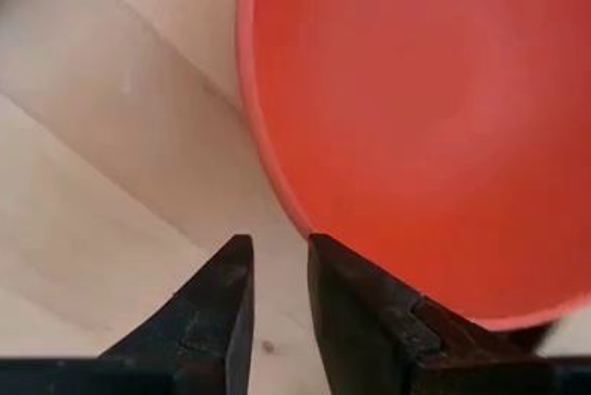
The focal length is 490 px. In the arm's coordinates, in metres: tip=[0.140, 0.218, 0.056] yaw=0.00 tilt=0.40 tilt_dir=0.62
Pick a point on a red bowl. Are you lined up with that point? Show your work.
Red bowl: at (476, 98)
Where the gripper would land: (211, 212)
Gap right in the image ≈ 0.086 m
Gap up in the image ≈ 0.038 m
Image right, in the arm's axes = (cos(yaw), sin(yaw)) = (cos(0.00), sin(0.00)) = (1.000, 0.000)
Image up, in the arm's axes = (-sin(yaw), cos(yaw)) = (0.000, 1.000)
Move = gap right · image right + gap up · image up = 0.086 · (1.000, 0.000) + 0.038 · (0.000, 1.000) = (0.086, 0.038) m
Target = tip + move = (0.140, 0.218) + (0.086, 0.038) = (0.226, 0.256) m
Distance to move = √(0.086² + 0.038²) = 0.094 m
Lined up (within 0.02 m)? 0.094 ≥ 0.02, so no
